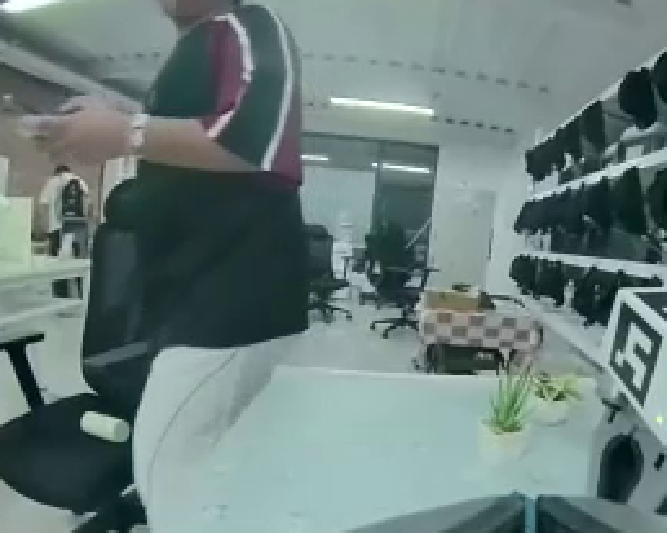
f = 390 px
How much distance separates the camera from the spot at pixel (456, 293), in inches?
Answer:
83.4 inches
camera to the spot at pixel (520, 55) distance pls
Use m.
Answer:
3.242 meters
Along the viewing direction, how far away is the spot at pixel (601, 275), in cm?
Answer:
138.6 centimeters
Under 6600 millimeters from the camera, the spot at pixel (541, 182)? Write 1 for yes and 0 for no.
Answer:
1
